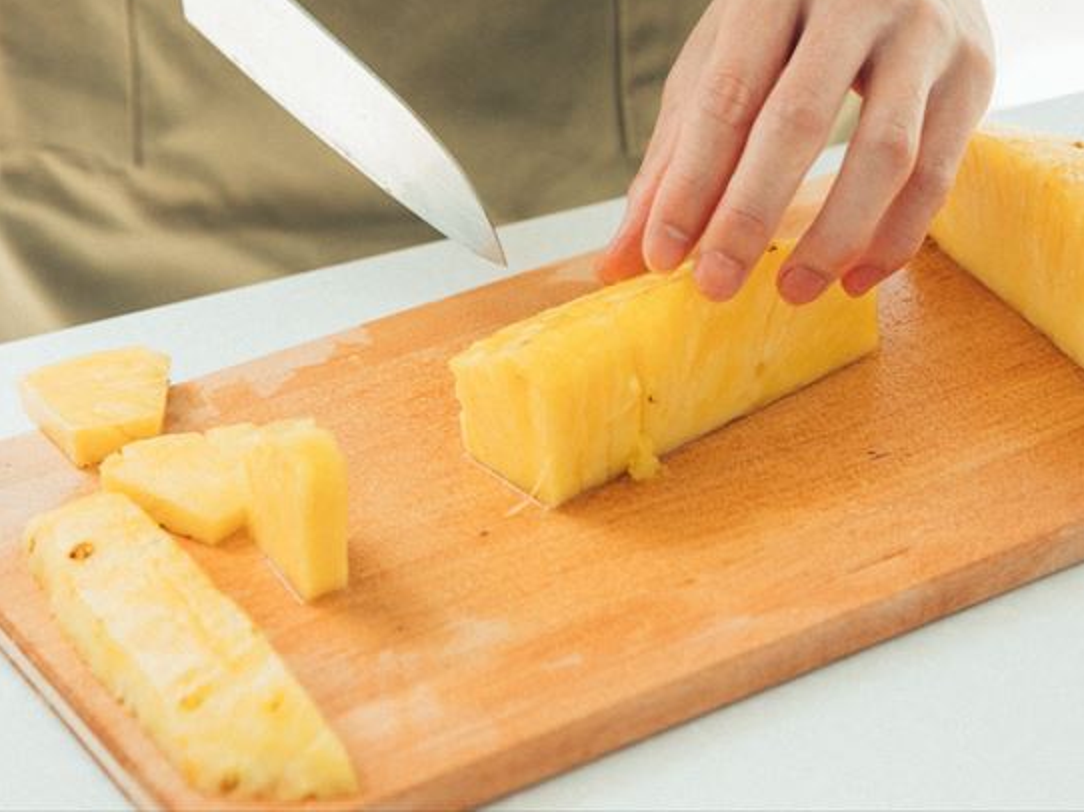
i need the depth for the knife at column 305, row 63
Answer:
1.159 metres.
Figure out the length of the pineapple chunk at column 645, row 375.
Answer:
0.143 metres.
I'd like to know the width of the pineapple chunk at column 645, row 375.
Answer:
0.056 metres.
